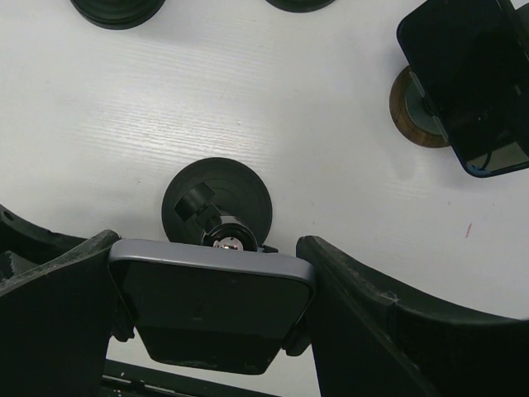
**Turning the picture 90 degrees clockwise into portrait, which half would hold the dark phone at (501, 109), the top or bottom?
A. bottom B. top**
A

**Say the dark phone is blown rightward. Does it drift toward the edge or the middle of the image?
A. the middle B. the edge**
B

